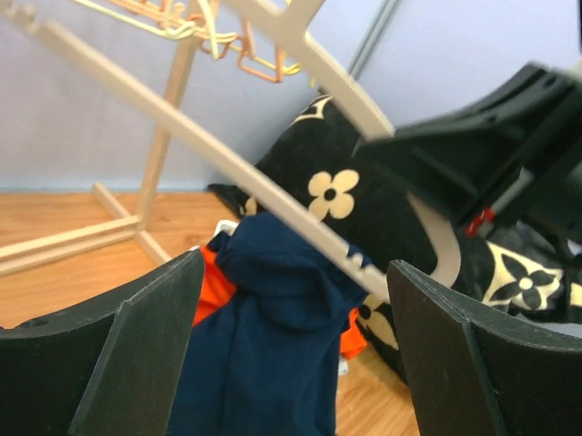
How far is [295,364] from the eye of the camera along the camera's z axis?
1.200 feet

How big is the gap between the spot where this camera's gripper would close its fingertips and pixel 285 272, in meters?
0.236

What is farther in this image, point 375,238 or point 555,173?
point 375,238

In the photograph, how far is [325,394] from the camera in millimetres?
393

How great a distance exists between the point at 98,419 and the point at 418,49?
0.910m

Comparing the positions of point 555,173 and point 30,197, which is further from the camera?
point 30,197

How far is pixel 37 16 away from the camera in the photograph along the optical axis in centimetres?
22.9

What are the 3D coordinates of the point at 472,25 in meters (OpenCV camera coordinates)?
(0.365, -0.406, 0.729)

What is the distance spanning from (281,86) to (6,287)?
2.104ft

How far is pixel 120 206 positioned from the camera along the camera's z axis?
63.8 centimetres

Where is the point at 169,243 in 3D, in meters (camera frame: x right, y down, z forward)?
(-0.234, 0.042, 0.655)

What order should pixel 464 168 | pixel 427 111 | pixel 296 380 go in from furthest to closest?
pixel 427 111
pixel 296 380
pixel 464 168

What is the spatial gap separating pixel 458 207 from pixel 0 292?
538mm

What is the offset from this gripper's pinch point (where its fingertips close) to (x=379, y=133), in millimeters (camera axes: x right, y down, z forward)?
(54, -75, 78)

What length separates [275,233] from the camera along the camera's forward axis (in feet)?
1.420

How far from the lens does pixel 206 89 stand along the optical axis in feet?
2.348

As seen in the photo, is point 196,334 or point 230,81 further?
point 230,81

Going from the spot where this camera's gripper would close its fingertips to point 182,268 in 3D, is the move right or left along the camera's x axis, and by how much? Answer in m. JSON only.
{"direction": "left", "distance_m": 0.039}

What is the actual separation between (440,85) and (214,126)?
510 mm

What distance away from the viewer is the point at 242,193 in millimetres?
825

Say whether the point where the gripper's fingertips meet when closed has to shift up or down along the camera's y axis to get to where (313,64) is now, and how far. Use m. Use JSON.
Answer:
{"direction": "up", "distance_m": 0.112}

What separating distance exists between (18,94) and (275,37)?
529mm

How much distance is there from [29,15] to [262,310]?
0.320 metres

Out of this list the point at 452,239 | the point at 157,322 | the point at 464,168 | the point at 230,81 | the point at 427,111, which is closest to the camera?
the point at 157,322

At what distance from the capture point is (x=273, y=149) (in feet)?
2.572

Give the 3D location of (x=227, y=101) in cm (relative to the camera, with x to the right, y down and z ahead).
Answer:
(-14.8, -25.9, 76.4)

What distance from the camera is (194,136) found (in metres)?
0.254
